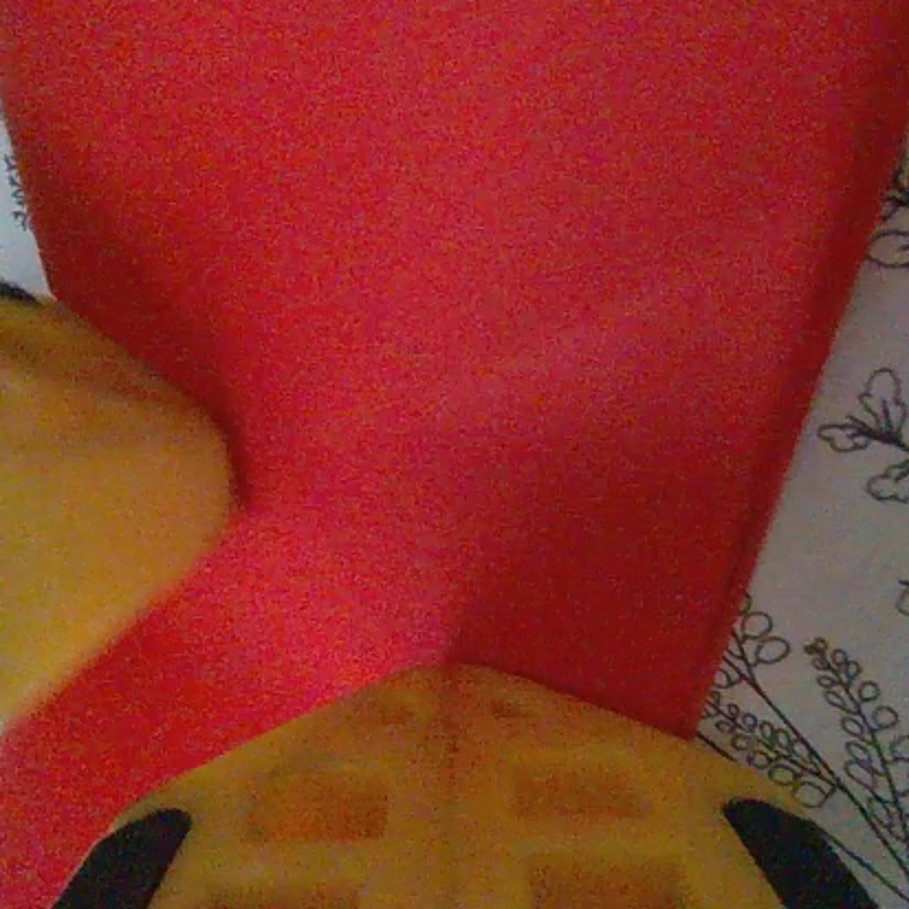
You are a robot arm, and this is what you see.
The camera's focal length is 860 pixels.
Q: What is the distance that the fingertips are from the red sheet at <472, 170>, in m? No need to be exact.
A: 0.06m
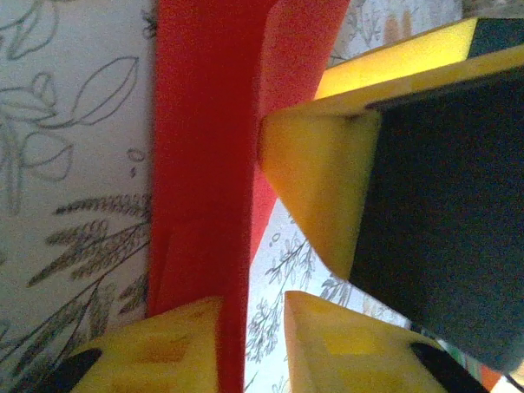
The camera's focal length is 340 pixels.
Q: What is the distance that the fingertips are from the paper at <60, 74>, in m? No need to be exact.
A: 0.07m
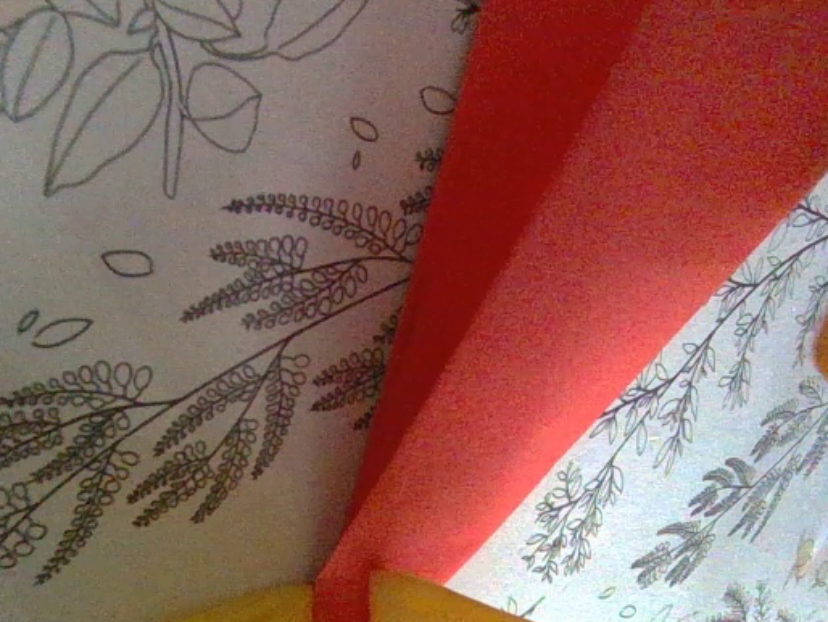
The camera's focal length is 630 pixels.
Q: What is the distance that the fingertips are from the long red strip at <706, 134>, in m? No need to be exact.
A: 0.09m
